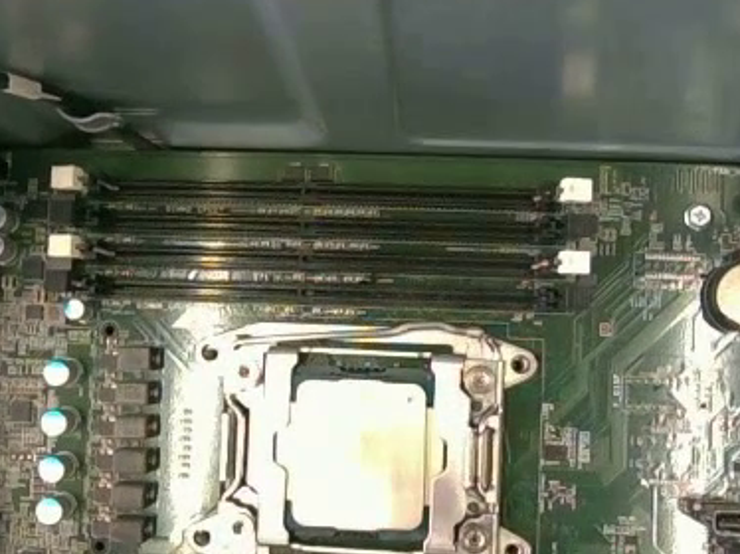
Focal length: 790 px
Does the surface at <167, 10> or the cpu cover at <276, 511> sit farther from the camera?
the cpu cover at <276, 511>
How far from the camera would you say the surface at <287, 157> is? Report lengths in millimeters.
246 millimeters
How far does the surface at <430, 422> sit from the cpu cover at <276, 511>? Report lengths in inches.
2.1 inches
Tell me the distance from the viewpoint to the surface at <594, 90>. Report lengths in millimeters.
189 millimeters
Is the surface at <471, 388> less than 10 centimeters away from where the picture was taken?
no
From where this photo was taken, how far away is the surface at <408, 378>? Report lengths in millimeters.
230 millimeters
